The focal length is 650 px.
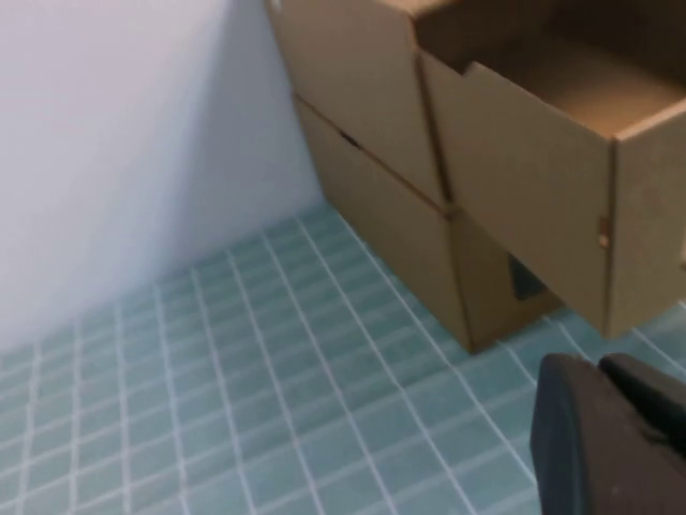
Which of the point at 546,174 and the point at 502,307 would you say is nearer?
the point at 546,174

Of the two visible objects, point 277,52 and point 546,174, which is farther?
point 277,52

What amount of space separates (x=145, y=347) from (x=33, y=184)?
20.0cm

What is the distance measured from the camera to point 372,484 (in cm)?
46.2

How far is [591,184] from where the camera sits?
294 mm

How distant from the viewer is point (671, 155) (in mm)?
285

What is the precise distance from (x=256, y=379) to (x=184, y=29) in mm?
345

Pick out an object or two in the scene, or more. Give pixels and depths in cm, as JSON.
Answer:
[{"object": "white wall", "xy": [117, 138], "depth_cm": 66.8}]

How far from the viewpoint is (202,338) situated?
0.65 metres

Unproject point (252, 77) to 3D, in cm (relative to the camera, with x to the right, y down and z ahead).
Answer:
(-8.7, -19.7, 68.3)

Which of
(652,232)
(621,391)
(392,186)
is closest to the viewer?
(621,391)

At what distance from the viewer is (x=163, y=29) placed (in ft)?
2.07

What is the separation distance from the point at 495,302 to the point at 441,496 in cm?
15.8

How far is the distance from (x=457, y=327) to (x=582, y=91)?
0.700ft

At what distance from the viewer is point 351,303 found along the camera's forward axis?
62.6 cm

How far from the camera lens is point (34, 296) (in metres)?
0.72

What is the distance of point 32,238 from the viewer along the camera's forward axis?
27.20 inches

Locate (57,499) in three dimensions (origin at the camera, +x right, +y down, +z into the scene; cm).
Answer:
(-22.6, 19.0, 53.1)
